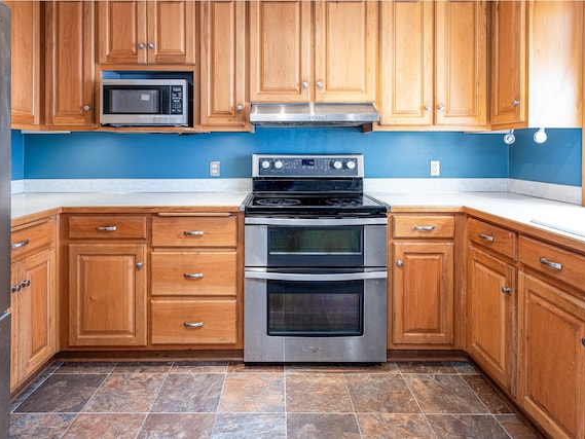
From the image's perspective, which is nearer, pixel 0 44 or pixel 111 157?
pixel 0 44

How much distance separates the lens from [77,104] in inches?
109

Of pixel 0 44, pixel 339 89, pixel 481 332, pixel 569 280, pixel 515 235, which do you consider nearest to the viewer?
pixel 0 44

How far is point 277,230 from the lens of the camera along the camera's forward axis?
2.48 metres

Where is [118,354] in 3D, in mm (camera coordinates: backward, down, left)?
(-2551, 737, 951)

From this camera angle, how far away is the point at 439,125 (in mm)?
2881

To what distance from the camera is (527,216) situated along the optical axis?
2067 mm

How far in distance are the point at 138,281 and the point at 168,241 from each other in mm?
266

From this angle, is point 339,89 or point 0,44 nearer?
point 0,44

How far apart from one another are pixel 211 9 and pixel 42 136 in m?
1.39

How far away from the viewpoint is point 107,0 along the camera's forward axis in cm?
275

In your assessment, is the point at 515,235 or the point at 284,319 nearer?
the point at 515,235

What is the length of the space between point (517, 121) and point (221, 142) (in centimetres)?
176

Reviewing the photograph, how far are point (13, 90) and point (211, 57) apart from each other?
43.1 inches

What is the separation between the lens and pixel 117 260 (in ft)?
8.10

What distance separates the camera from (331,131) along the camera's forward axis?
314 centimetres

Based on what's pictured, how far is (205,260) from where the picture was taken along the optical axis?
8.18 ft

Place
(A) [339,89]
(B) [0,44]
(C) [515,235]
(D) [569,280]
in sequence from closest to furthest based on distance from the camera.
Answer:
(B) [0,44]
(D) [569,280]
(C) [515,235]
(A) [339,89]

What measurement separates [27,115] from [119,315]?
126 cm

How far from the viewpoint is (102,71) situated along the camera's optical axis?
279 centimetres

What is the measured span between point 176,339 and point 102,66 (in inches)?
65.3

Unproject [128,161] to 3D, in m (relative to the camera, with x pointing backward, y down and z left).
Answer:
(-3.11, -0.38, 1.10)

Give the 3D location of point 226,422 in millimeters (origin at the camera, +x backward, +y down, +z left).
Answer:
(-1989, 858, 279)
